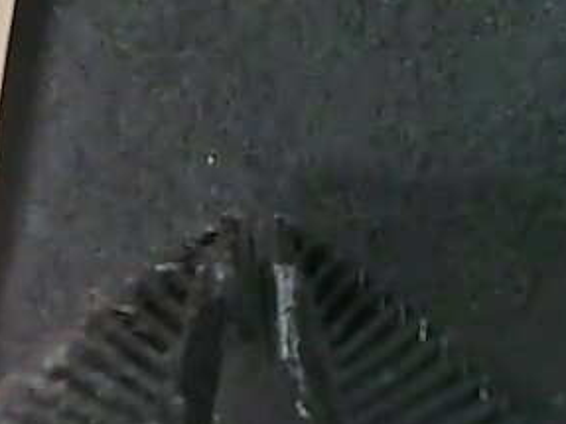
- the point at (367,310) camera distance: 112 millimetres
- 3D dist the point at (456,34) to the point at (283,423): 65 millimetres
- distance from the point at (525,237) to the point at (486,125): 18 millimetres
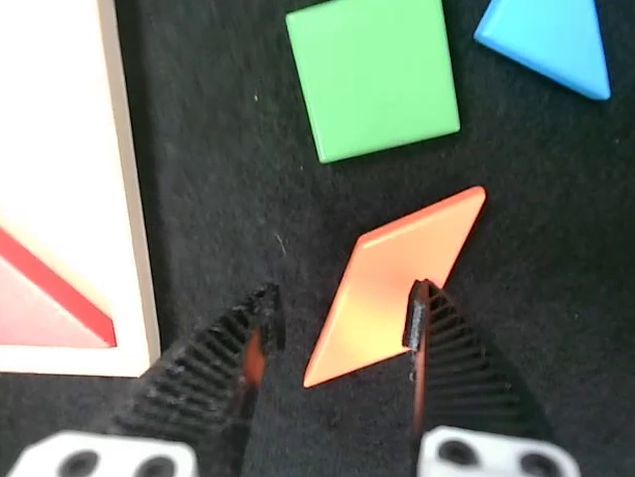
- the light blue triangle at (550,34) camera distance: 107 millimetres
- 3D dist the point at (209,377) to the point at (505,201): 88 millimetres
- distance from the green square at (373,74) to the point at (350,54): 7 millimetres
